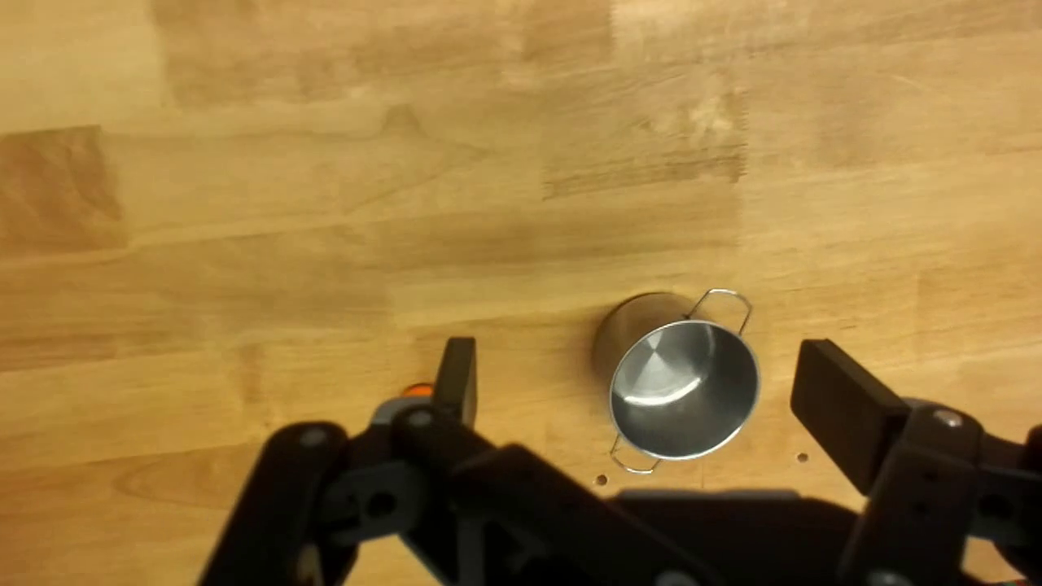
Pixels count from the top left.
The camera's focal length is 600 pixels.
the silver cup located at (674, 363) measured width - 10.5 cm.
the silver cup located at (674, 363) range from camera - 42.9 cm.
